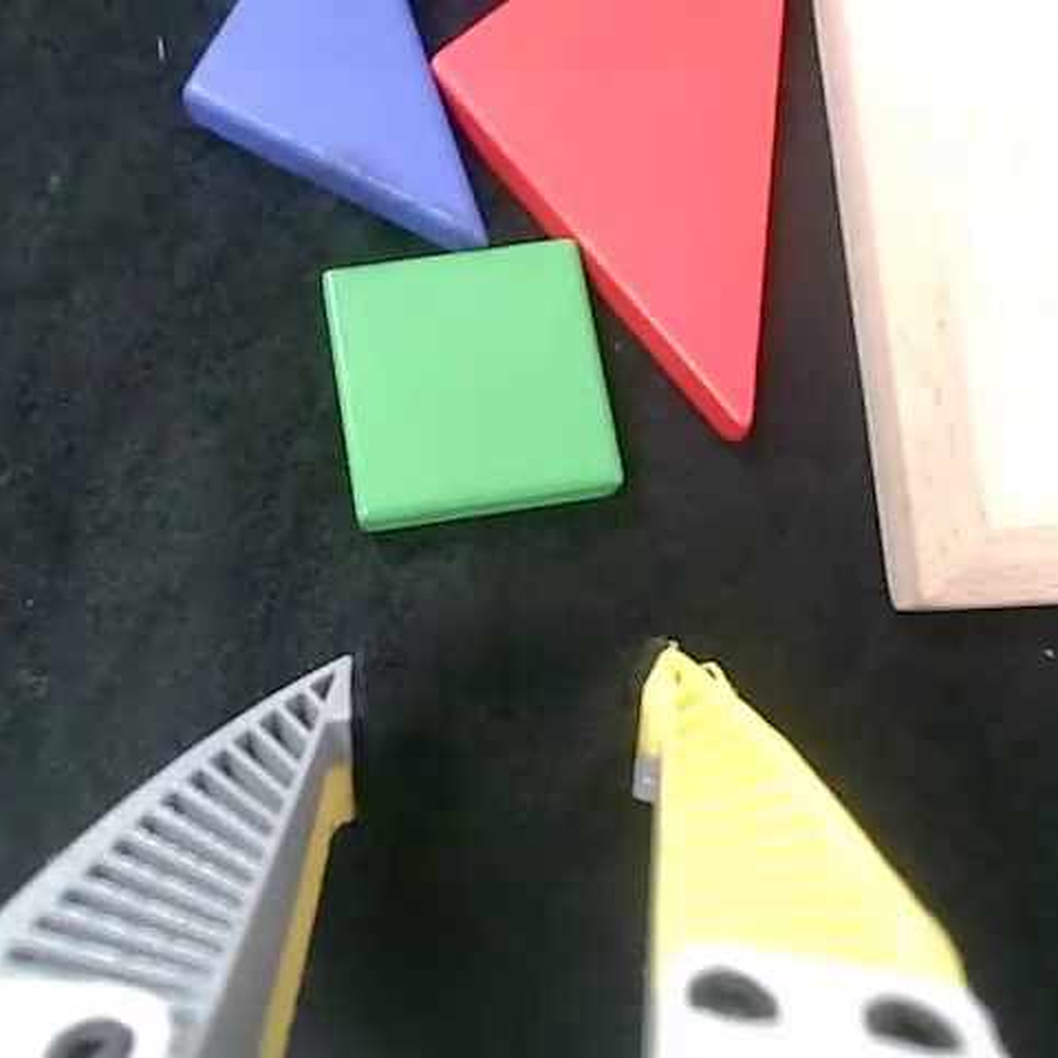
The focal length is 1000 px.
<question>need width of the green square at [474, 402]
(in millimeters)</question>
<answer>35 mm.</answer>
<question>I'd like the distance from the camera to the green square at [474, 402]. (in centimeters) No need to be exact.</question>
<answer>13 cm.</answer>
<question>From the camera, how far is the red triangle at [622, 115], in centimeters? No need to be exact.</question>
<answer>14 cm.</answer>
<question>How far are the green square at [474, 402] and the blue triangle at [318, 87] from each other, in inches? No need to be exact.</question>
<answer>2 in.</answer>
